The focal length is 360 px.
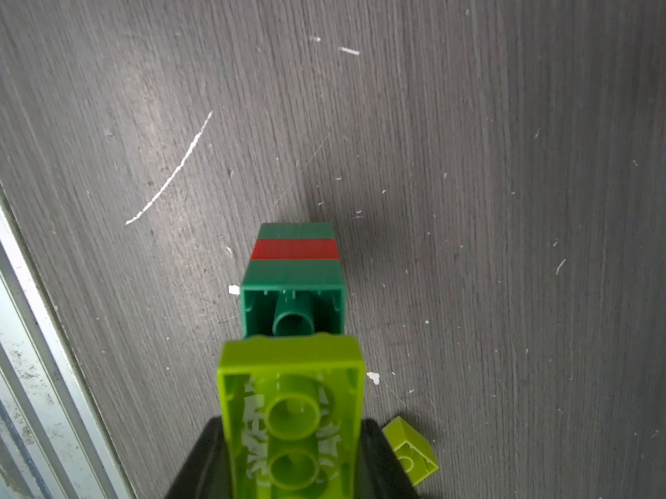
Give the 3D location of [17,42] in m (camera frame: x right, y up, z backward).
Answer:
(-0.156, 0.096, -0.159)

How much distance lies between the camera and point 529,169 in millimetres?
202

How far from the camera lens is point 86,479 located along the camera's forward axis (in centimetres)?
25.9

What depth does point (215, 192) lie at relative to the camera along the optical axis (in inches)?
7.58

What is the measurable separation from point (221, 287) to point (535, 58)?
0.665 feet

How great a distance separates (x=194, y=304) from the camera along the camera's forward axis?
21.6cm

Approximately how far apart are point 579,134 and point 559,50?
0.138ft

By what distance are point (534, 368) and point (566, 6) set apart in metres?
0.195

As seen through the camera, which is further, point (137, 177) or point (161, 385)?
point (161, 385)

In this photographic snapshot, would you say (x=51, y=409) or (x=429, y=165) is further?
(x=51, y=409)

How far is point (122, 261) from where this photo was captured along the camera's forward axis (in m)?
0.202

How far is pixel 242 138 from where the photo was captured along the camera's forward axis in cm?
18.4

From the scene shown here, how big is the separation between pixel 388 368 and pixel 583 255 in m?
0.130

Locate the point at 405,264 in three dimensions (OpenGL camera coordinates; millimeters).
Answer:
(41, -8, -216)

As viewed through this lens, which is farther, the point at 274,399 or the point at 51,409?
the point at 51,409

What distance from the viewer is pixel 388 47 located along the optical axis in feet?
0.573

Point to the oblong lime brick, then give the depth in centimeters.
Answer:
(290, 408), 8.5 centimeters

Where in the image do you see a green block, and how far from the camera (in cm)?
[293,291], 10.9 cm

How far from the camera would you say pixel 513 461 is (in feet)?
0.913
